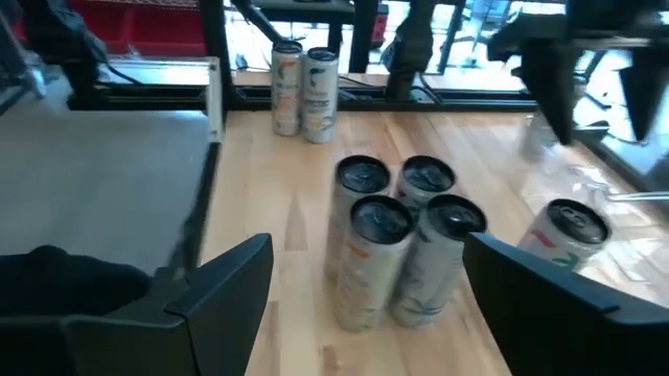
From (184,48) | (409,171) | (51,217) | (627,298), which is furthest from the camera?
(184,48)

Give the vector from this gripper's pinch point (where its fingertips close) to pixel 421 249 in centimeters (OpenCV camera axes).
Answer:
(6.0, 3.5, 18.9)

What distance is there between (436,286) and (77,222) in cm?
168.0

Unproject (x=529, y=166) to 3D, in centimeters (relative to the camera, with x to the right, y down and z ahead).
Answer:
(35.0, -4.1, 62.9)

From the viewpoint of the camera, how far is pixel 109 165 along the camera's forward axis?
5.714 feet

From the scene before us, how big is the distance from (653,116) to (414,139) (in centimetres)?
40.1

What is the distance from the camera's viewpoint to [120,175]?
1.65m

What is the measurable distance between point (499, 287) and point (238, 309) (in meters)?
0.07

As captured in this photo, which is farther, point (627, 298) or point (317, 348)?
point (317, 348)

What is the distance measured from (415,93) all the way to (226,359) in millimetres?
752

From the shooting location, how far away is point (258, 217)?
0.47 metres

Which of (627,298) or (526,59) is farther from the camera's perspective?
(526,59)

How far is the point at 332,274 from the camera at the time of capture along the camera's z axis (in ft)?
1.31

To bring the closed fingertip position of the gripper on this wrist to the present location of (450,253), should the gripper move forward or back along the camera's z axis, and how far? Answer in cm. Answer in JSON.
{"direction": "forward", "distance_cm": 17.4}

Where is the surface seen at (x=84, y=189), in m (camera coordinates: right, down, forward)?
(-1.228, 0.006, 1.605)

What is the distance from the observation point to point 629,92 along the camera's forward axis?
29.2cm

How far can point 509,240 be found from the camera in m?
0.49

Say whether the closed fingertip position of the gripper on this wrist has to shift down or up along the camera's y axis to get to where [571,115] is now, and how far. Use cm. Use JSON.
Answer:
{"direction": "up", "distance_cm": 7.6}

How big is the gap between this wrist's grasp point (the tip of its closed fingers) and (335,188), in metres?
0.21

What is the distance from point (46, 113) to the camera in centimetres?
204.5

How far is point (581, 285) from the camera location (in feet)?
0.23

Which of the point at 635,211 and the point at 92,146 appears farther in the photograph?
the point at 92,146

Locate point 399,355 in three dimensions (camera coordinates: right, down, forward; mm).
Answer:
(61, 175, 353)

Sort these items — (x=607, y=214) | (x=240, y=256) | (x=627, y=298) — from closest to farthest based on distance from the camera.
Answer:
(x=627, y=298), (x=240, y=256), (x=607, y=214)

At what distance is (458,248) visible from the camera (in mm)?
278

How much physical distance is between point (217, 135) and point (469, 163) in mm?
454

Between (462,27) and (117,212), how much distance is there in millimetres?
2965
